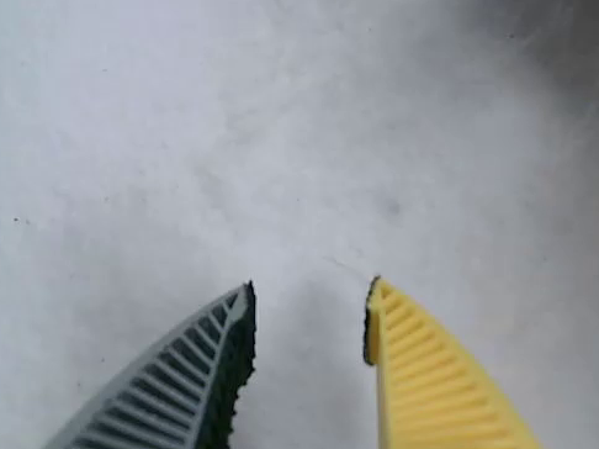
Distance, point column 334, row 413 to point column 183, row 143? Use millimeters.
117 mm
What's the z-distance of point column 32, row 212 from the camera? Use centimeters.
24.4 cm
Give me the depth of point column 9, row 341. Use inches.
9.1 in
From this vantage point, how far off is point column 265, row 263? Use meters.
0.200 m
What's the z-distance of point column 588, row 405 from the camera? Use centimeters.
15.4 cm
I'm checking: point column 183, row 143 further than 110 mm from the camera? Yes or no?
Yes
